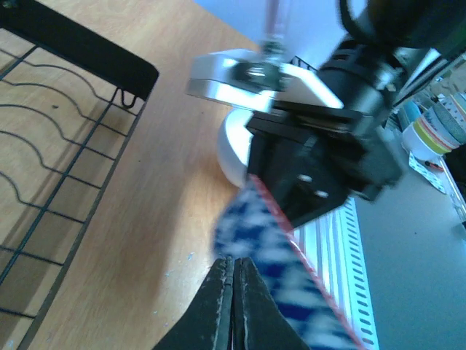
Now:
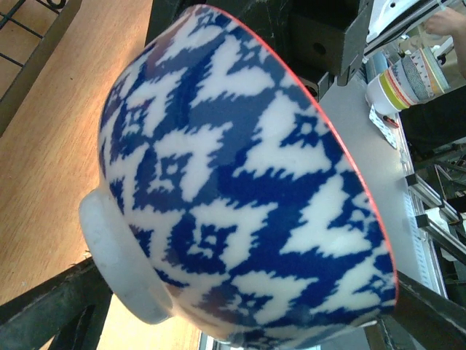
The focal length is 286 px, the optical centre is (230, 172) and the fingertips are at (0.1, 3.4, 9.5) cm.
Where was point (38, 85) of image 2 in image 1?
[116, 170]
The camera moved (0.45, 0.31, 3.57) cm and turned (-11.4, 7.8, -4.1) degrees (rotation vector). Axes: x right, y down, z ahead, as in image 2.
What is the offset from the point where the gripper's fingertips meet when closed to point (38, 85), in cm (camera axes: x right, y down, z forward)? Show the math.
Match in image 1: (116, 170)
Lens distortion: small
Without the rotation = (116, 170) rotated by (11.4, -7.8, 4.1) degrees = (67, 100)
Parallax in x = 67 - 38 = 29 px
Pixels from centre = 67 - 230 = -163 px
Depth = (focal length * move right - pixels from centre * move ahead) / parallax = (286 * 0.45 - (-163) * 3.57) / 29 = (128.7 - (-581.91)) / 29 = 710.61 / 29 = 24.5 cm
Right of the camera ~ -16.6 cm
Down from the camera ~ -7.6 cm
From the fingertips = (right, down, depth) - fingertips = (-16.6, -7.6, 24.5) - (0.1, 3.4, 9.5) = (-16.7, -11.0, 15.0) cm
Between the fingers? no
